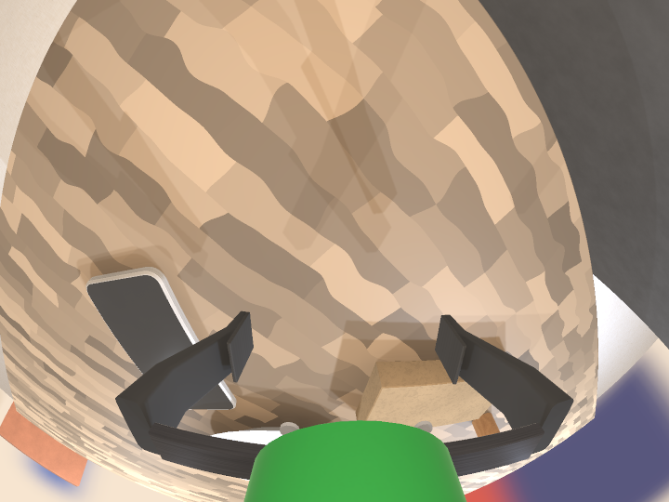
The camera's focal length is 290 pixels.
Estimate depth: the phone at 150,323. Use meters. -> 0.166 m
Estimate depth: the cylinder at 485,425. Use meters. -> 0.278 m
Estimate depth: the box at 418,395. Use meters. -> 0.199 m
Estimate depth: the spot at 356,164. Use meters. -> 0.138 m
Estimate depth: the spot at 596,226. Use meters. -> 0.605 m
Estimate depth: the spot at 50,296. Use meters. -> 0.159 m
